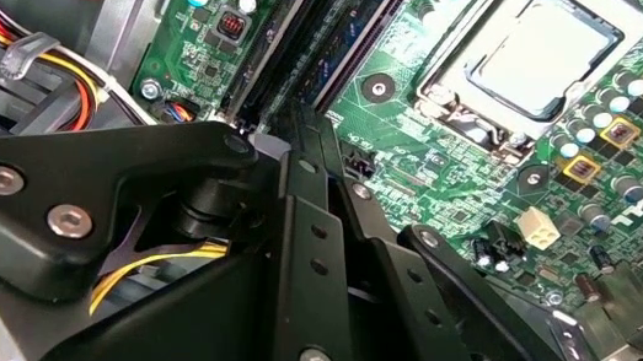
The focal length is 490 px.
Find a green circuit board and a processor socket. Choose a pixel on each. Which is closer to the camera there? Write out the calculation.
Green circuit board: pixel (434, 178), depth ≈ 19.7 cm
Processor socket: pixel (548, 25), depth ≈ 15.7 cm
Depths: 15.7 < 19.7
Closer: processor socket
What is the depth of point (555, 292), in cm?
22.5
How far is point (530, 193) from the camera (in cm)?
19.8
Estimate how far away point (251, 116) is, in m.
0.18
